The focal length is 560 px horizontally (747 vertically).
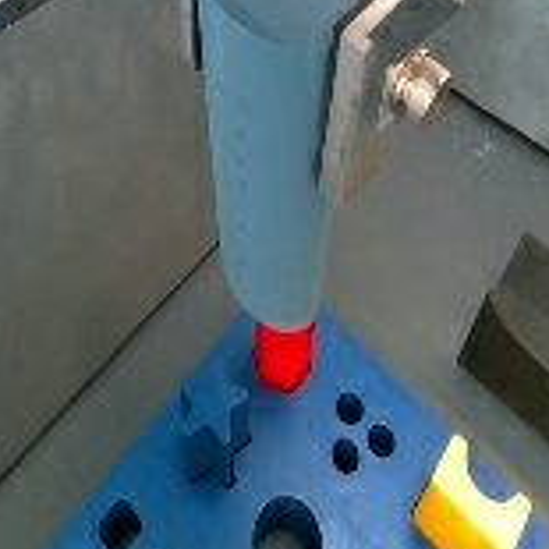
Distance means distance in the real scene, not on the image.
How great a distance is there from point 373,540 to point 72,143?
0.31 m

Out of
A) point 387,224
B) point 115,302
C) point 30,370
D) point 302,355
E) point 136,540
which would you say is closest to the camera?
point 136,540

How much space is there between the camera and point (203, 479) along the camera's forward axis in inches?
14.56

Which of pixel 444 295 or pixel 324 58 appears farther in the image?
pixel 444 295

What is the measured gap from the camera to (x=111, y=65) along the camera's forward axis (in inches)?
17.44

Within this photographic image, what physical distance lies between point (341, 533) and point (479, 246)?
0.885ft

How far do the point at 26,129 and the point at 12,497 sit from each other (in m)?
0.21

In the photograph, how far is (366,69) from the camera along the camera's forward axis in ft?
0.37

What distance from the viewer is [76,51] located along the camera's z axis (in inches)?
16.75

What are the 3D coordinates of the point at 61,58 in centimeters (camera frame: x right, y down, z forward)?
(-16.8, -12.8, 41.9)

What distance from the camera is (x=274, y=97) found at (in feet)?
0.41

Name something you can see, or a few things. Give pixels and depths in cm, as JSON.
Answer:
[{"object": "blue board", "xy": [154, 518], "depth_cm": 35.7}]

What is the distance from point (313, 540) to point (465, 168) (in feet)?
1.11

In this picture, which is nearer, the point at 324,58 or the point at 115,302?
the point at 324,58

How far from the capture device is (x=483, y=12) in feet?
1.98

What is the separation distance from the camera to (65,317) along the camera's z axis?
0.43m

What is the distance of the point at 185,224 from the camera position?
19.35 inches

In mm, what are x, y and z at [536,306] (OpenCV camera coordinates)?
(226, 20, 496)
